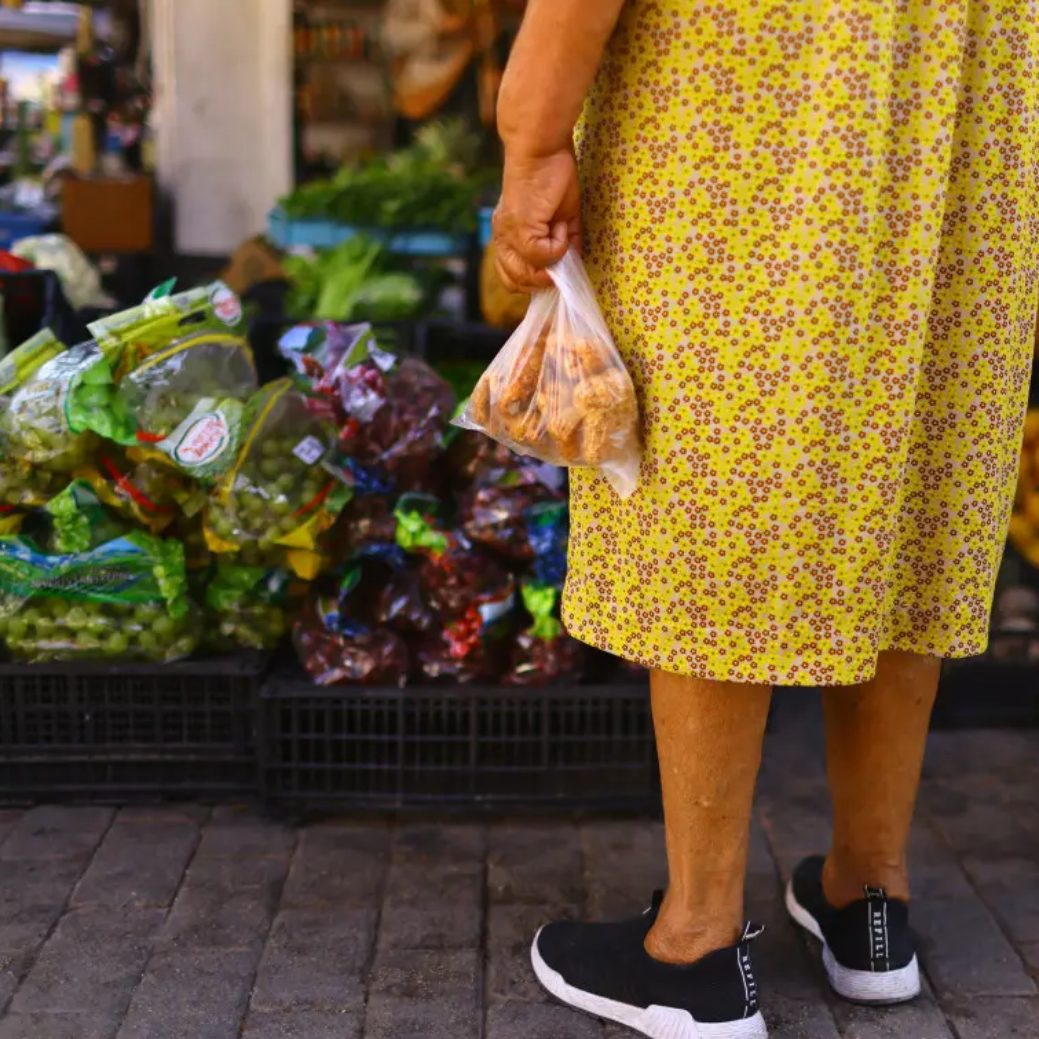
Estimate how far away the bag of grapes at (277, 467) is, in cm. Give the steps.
Opposite edges: (289, 378), (216, 552)
Actual size ≈ 35.8 cm
Apparent size = sqrt((289 - 216)^2 + (552 - 378)^2) = 189 px
Focal length ≈ 1490 px
Distance = focal length * actual size / apparent size = 1490 * 35.8 / 189 = 282.2 cm
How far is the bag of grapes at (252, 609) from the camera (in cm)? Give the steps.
Opposite edges: (236, 557), (236, 647)
Actual size ≈ 18.2 cm
Apparent size = 647 - 557 = 90 px
Distance = focal length * actual size / apparent size = 1490 * 18.2 / 90 = 301.3 cm
